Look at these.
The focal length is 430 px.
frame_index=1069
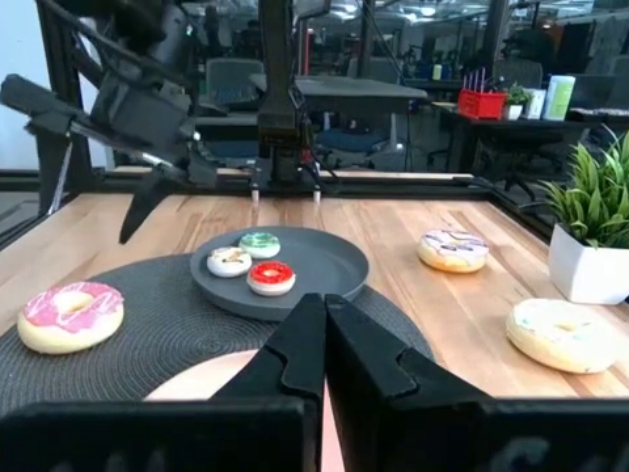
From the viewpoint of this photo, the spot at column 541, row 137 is 258.6 cm away.
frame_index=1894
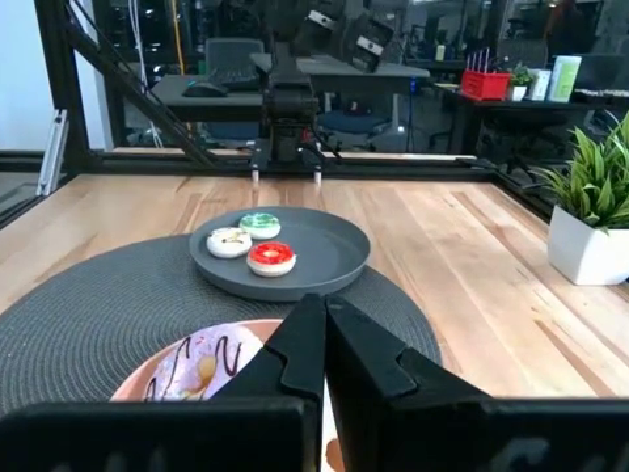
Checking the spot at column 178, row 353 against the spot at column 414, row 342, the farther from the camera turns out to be the spot at column 414, row 342.
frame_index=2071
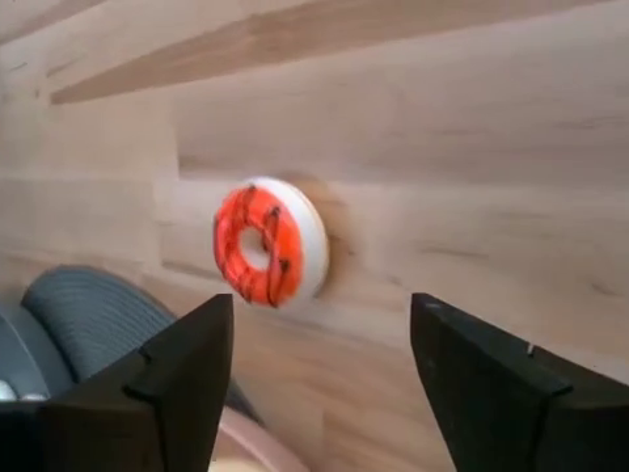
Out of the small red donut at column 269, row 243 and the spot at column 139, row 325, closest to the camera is the small red donut at column 269, row 243.
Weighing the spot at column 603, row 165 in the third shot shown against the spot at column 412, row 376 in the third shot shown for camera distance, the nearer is the spot at column 603, row 165 in the third shot shown.
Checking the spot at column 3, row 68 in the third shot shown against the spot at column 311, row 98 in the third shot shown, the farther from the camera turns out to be the spot at column 3, row 68 in the third shot shown.
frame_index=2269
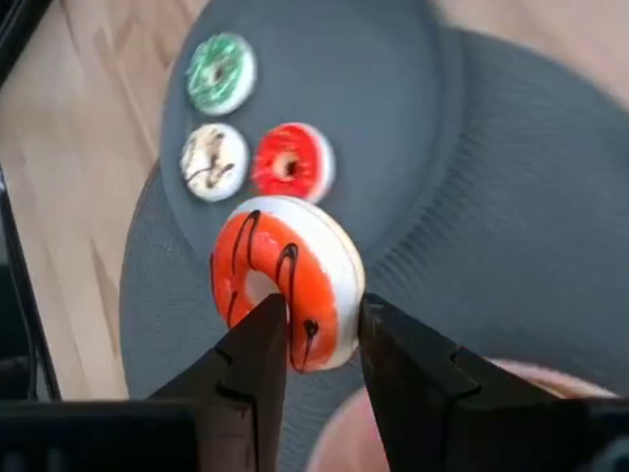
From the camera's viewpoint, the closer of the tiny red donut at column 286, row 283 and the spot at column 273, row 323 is the spot at column 273, row 323.
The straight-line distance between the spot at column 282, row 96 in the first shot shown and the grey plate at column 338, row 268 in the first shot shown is 31.5 cm.
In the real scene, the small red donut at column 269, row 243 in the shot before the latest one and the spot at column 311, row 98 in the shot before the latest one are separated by 5.8 cm, point to point.
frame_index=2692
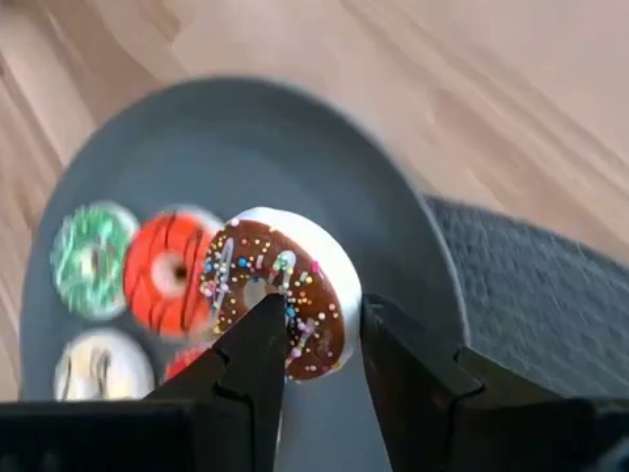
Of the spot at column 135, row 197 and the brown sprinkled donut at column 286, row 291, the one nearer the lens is the brown sprinkled donut at column 286, row 291.
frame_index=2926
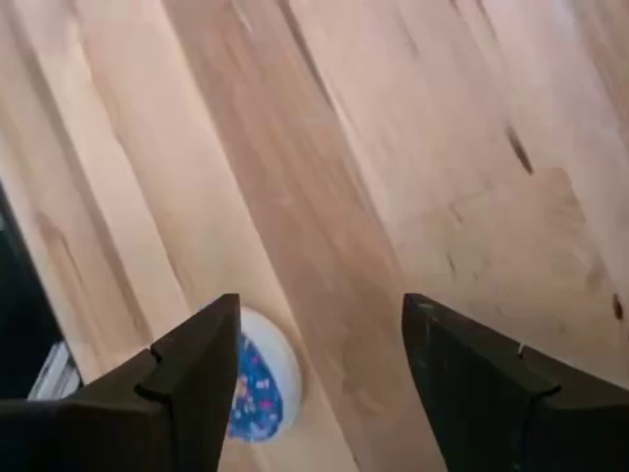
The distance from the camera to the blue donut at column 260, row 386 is 14.0 cm.
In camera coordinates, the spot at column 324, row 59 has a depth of 12.6 cm.
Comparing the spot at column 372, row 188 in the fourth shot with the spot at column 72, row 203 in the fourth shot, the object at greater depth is the spot at column 72, row 203 in the fourth shot.
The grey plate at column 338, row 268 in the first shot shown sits 49.6 cm from the camera.
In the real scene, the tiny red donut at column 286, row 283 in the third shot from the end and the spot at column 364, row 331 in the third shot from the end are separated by 2.2 cm, point to point.
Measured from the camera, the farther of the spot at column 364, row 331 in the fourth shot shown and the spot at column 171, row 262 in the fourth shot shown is the spot at column 171, row 262 in the fourth shot shown.
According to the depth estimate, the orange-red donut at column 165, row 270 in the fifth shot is 15.5 cm from the camera.
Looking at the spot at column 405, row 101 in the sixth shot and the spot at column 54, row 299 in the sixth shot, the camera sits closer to the spot at column 405, row 101 in the sixth shot.
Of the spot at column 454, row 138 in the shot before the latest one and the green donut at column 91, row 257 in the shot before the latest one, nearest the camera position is the spot at column 454, row 138 in the shot before the latest one.
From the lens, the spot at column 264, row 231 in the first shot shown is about 55.2 cm away.
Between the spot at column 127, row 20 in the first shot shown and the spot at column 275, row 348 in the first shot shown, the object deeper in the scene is the spot at column 127, row 20 in the first shot shown.
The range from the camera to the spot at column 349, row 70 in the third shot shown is 15.5 cm.
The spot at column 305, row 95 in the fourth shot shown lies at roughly 24.4 cm from the camera.
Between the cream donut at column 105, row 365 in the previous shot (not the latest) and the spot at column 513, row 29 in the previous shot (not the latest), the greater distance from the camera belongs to the cream donut at column 105, row 365 in the previous shot (not the latest).
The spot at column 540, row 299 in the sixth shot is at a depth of 11.3 cm.
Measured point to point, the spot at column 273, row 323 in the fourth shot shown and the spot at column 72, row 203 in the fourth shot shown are 36.7 cm apart.
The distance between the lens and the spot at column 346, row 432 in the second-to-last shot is 14.5 cm.
